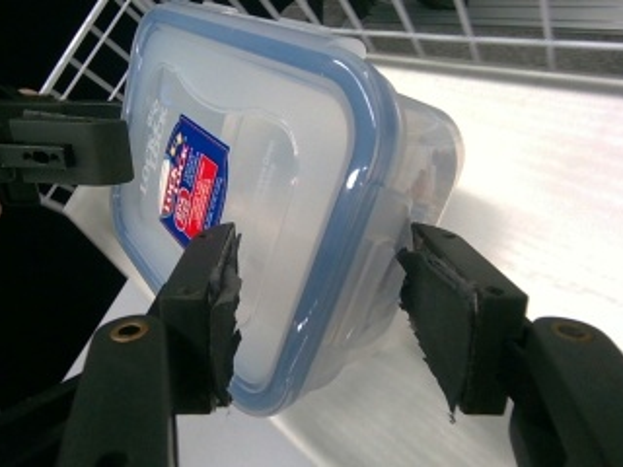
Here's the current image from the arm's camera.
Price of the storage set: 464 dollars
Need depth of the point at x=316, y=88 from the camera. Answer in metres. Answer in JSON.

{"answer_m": 0.098}

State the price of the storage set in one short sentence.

The storage set costs 464 dollars.

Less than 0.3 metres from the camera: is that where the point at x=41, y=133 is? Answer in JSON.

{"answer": true}

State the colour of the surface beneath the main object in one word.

White

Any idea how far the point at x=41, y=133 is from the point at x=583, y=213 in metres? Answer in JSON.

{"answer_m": 0.313}

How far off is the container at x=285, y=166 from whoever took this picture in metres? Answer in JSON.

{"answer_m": 0.108}

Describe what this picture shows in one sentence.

Dark gripper fingers with worn, ragged pads are positioned around a clear plastic food container with a blue-rimmed lid, which is tilted on a pale surface near white wire bars.

